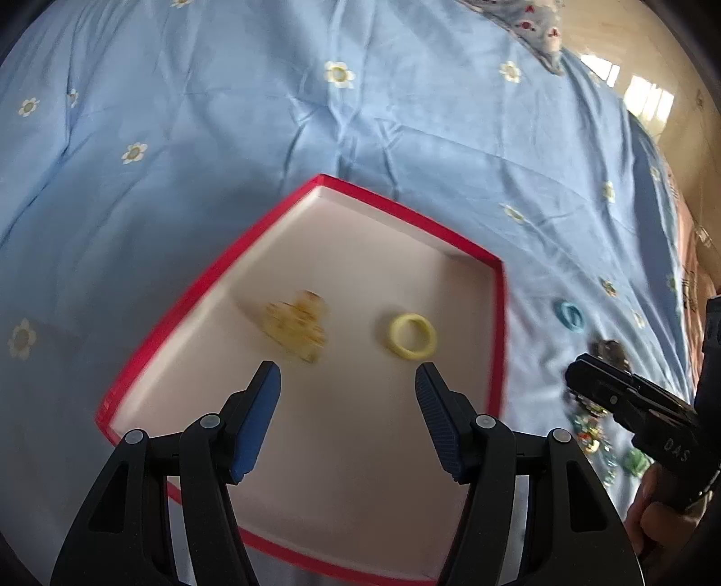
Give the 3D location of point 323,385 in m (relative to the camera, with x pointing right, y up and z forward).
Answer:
(-0.015, -0.055, 0.168)

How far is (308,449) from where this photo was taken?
0.141 m

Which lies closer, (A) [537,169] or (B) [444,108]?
(B) [444,108]

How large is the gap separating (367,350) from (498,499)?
0.485 feet

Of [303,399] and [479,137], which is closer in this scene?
[303,399]

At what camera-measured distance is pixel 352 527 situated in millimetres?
116

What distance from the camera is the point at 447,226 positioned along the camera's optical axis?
28.7cm

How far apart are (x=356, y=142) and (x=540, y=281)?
1.004 ft

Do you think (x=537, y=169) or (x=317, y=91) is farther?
(x=537, y=169)

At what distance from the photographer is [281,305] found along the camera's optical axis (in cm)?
16.8

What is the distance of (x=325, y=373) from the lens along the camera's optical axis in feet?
0.566

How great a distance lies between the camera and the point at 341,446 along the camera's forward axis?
14.6 cm

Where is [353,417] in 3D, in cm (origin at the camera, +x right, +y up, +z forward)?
(0.3, -7.4, 15.9)

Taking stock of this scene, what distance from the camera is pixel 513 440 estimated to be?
6.2cm

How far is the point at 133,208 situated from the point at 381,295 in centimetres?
29.6

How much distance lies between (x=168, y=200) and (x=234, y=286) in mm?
170

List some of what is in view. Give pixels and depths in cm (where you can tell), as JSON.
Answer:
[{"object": "yellow ring", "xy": [412, 337]}, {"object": "blue hair tie", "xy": [569, 316]}, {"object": "red-rimmed box", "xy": [212, 284], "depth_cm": 17.0}]

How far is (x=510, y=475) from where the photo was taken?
0.050 m
